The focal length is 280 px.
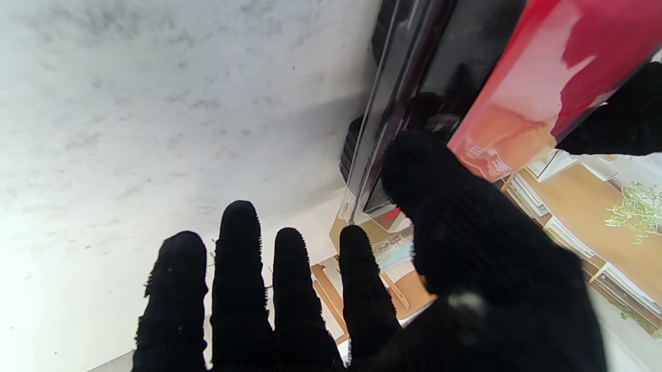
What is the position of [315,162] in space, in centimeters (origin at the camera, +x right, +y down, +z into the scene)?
(-0.4, -1.8, 18.3)

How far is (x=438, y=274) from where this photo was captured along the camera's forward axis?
0.056 meters

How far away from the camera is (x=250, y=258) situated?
0.106 m

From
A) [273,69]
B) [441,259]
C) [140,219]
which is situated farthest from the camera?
[140,219]

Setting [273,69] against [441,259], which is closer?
[441,259]

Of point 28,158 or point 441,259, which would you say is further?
point 28,158

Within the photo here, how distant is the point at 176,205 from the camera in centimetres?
15.1

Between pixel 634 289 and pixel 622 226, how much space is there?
0.154 meters

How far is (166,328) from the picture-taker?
0.083 metres

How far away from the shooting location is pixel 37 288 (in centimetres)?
14.9

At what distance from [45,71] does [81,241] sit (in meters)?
0.093

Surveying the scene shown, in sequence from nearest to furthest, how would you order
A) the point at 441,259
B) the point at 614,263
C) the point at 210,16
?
1. the point at 441,259
2. the point at 210,16
3. the point at 614,263

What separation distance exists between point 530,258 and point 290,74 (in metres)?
0.105

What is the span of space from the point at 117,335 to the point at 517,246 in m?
0.332

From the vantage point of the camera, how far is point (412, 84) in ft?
0.288

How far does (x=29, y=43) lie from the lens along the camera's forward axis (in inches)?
2.78

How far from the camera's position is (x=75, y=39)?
0.074 m

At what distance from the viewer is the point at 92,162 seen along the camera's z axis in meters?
0.107

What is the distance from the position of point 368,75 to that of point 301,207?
0.394ft

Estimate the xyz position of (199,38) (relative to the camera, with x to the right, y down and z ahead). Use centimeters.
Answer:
(-3.9, -4.9, 9.0)

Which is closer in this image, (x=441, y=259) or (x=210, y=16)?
(x=441, y=259)

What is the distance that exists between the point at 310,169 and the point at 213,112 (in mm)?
83

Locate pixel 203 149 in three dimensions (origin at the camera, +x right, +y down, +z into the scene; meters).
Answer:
(-0.054, -0.019, 0.129)
